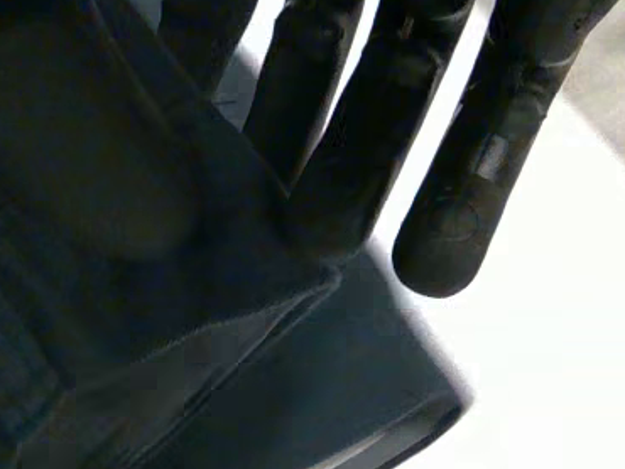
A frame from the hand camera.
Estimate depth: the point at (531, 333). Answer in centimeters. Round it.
41
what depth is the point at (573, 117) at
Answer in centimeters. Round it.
61
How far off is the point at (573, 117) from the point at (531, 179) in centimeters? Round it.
13
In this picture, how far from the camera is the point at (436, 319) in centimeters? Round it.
38
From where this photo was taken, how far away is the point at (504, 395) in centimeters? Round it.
37
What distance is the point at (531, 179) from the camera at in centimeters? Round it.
51
